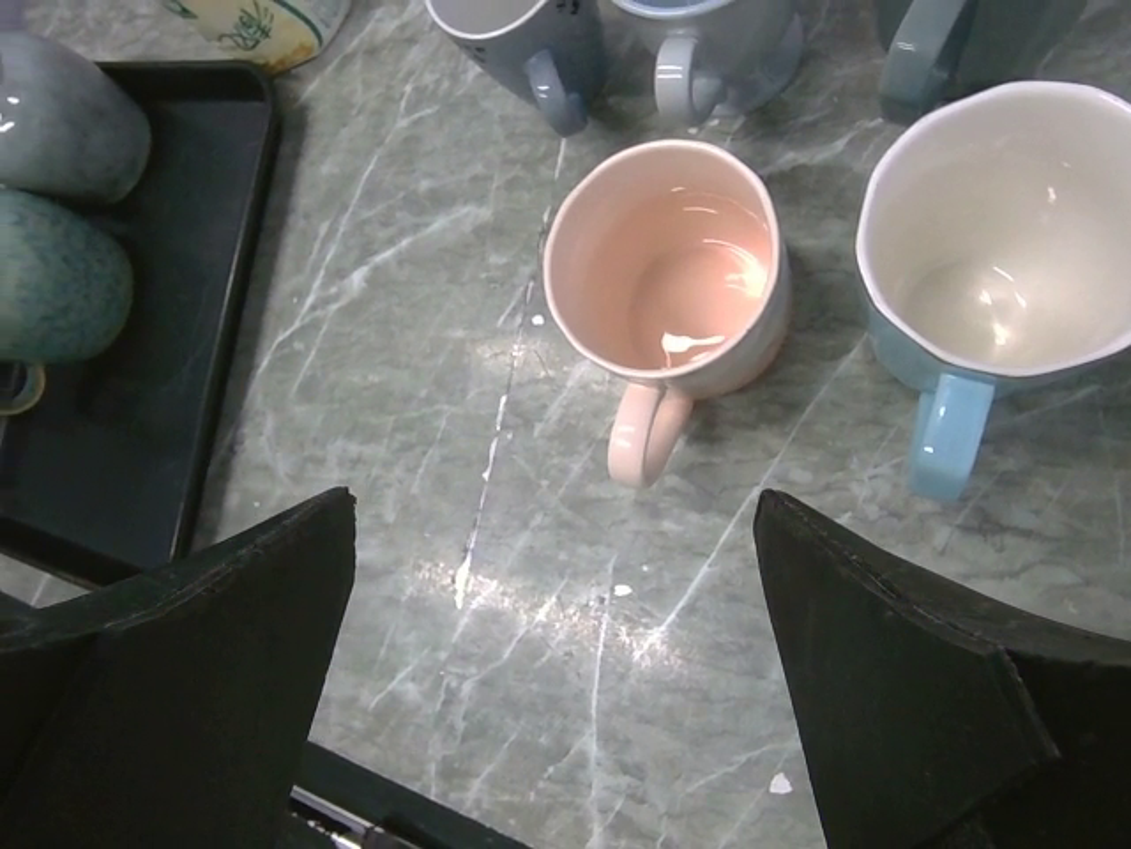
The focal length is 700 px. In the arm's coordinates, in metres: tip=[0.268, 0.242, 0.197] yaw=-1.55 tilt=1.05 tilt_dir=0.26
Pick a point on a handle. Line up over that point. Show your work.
Handle: pixel (951, 411)
Spot straight below the gripper: (725, 510)
Gap right in the picture ~ 0.086 m
Gap up in the picture ~ 0.028 m
Picture right, in the arm's axes = (cos(yaw), sin(yaw)) = (cos(-1.55), sin(-1.55)) = (0.021, -1.000)
Picture up, in the arm's axes = (-sin(yaw), cos(yaw)) = (1.000, 0.021)
Move = gap right * picture right + gap up * picture up = 0.086 * (0.021, -1.000) + 0.028 * (1.000, 0.021) = (0.030, -0.085) m
Goal = tip + move = (0.268, 0.242) + (0.030, -0.085) = (0.298, 0.157) m
Length of the move = sqrt(0.030**2 + (-0.085)**2) = 0.090 m
Lined up to begin with (within 0.02 m)? 0.090 >= 0.02, so no
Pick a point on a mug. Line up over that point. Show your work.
Mug: pixel (665, 269)
Spot straight below the gripper: (725, 510)
Gap right in the picture ~ -0.024 m
Gap up in the picture ~ 0.115 m
Picture right, in the arm's axes = (cos(yaw), sin(yaw)) = (cos(-1.55), sin(-1.55)) = (0.021, -1.000)
Picture up, in the arm's axes = (-sin(yaw), cos(yaw)) = (1.000, 0.021)
Move = gap right * picture right + gap up * picture up = -0.024 * (0.021, -1.000) + 0.115 * (1.000, 0.021) = (0.114, 0.026) m
Goal = tip + move = (0.268, 0.242) + (0.114, 0.026) = (0.382, 0.268) m
Length of the move = sqrt(0.114**2 + 0.026**2) = 0.117 m
Lined up to begin with (within 0.02 m)? 0.117 >= 0.02, so no
